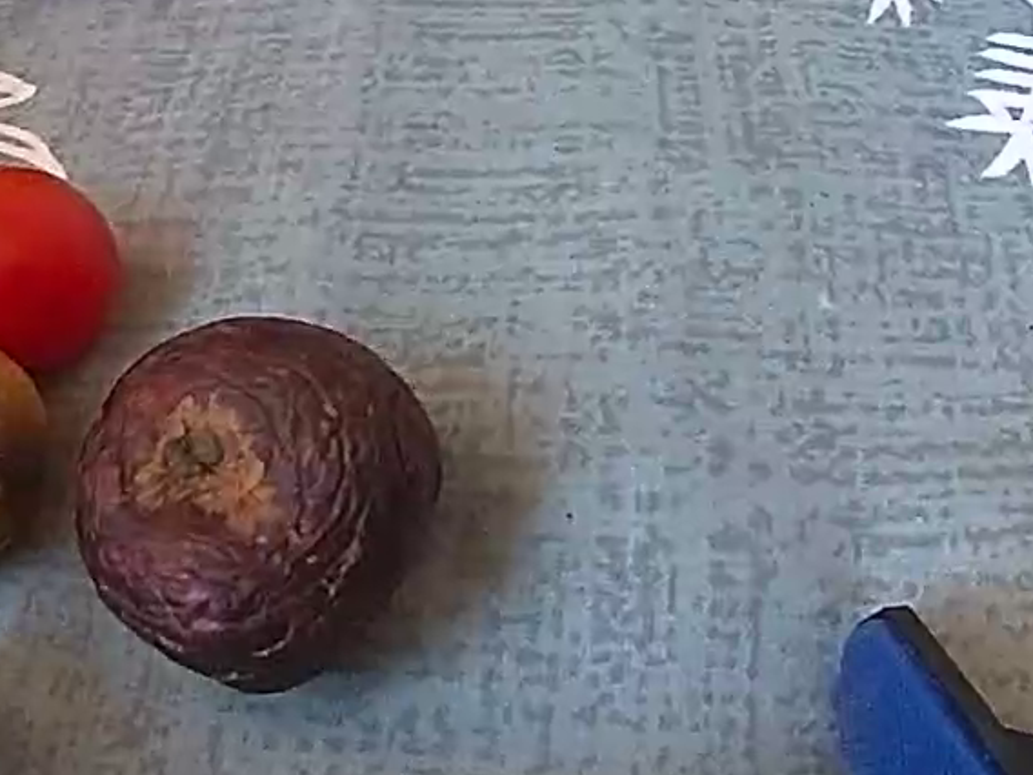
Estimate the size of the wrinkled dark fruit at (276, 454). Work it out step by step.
Physical size ~ 3.7 cm
Edges: (151, 642), (352, 340)
Apparent size = sqrt((352 - 151)**2 + (642 - 340)**2) = 363 px
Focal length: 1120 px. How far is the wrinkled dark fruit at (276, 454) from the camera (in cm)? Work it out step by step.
Distance from the camera = focal length * physical size / apparent size = 1120 * 3.7 / 363 = 11.4 cm
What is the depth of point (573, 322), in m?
0.138
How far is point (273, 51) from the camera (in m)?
0.174
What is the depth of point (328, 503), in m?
0.106
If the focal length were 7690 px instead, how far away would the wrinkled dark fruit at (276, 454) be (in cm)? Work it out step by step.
Distance from the camera = focal length * physical size / apparent size = 7690 * 3.7 / 363 = 78.4 cm
